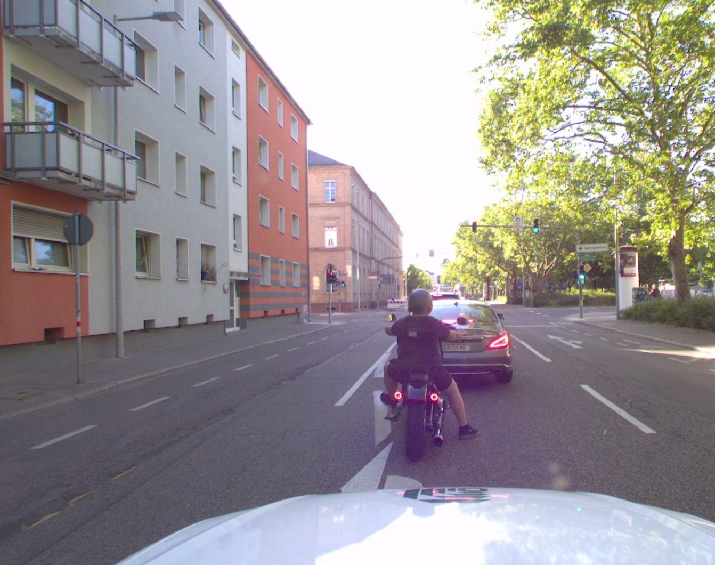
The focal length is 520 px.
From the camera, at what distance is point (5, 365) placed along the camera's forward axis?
11397 millimetres

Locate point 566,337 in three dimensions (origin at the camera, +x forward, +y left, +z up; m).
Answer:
(16.88, -7.25, -1.87)

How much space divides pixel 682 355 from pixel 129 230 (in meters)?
14.7

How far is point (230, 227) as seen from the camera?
71.4 ft

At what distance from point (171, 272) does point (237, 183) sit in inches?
260

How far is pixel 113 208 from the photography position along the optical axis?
1451 cm

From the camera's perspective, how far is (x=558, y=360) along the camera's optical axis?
11.0 metres

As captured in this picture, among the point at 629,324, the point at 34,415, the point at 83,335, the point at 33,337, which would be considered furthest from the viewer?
the point at 629,324

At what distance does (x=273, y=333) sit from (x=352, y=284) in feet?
90.4

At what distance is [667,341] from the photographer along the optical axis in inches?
575

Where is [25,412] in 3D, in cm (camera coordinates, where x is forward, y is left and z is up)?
(862, 485, -193)

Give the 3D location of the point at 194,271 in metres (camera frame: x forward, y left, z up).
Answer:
(18.56, 5.31, 0.35)

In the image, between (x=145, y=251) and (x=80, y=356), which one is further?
(x=145, y=251)

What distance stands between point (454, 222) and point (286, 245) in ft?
163

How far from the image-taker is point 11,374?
1152 centimetres

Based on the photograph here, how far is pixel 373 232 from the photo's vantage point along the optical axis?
202 feet

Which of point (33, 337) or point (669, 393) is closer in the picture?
point (669, 393)

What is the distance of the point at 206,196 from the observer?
2042 cm

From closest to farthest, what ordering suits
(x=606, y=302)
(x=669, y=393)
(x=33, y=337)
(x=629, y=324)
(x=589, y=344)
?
(x=669, y=393) → (x=33, y=337) → (x=589, y=344) → (x=629, y=324) → (x=606, y=302)

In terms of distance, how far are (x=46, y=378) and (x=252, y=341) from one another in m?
8.02

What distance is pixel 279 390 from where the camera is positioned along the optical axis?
9.09 metres

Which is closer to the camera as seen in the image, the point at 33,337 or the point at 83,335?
the point at 33,337

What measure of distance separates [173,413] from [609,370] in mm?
7610
